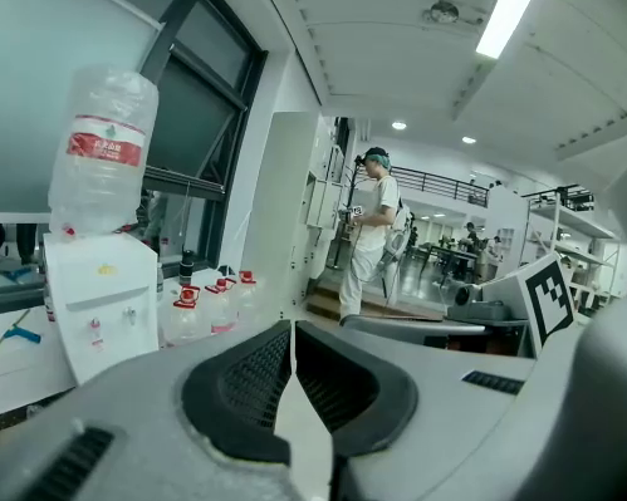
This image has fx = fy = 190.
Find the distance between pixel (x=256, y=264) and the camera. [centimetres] roughly 149.7 centimetres
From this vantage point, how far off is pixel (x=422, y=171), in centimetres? roughly 620.7 centimetres
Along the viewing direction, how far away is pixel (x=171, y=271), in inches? roughly 47.9 inches
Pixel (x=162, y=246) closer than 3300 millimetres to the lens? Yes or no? yes
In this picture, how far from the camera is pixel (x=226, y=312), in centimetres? roughly 112.8 centimetres
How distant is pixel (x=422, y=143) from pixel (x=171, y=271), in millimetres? roughly 8252 millimetres
